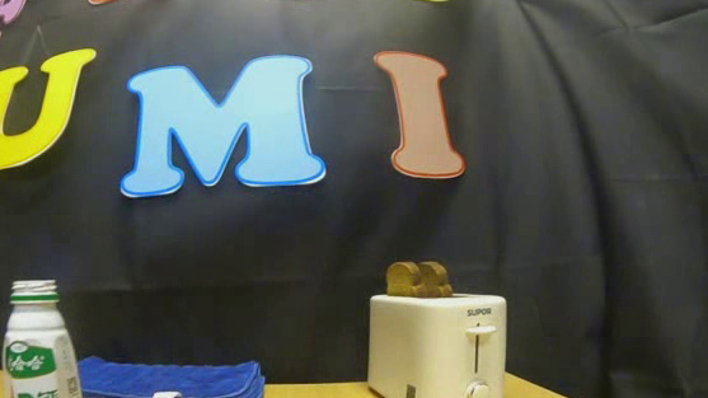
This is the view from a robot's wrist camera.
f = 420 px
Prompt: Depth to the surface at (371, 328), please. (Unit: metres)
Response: About 0.581 metres.

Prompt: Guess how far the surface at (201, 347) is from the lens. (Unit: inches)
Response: About 23.4 inches.

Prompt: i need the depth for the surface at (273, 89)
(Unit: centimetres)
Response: About 74.5 centimetres.

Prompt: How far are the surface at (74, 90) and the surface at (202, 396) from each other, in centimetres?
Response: About 69.5 centimetres.

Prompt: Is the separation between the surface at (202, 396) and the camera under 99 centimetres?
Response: Yes.

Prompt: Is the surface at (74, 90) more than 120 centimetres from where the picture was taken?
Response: No.

